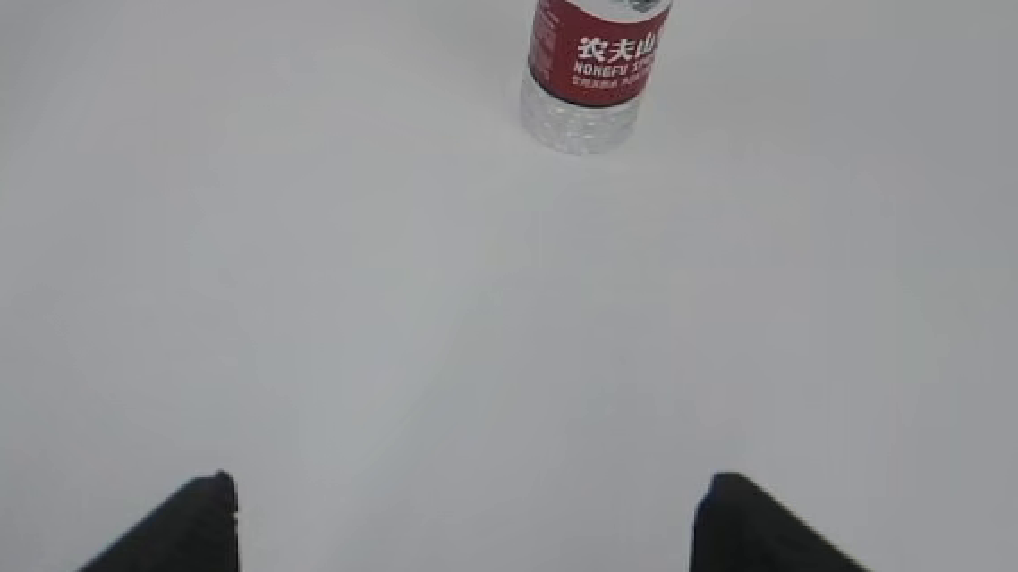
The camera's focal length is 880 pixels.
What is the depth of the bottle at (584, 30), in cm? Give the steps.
Real size ~ 6.1 cm
Endpoints: (531, 21), (658, 44)
Size in the image = sqrt((658 - 531)**2 + (44 - 21)**2) = 129 px
Distance = focal length * real size / size in the image = 880 * 6.1 / 129 = 41.6 cm
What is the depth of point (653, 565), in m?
0.34
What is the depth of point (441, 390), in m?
0.38
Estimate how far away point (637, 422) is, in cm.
37.6
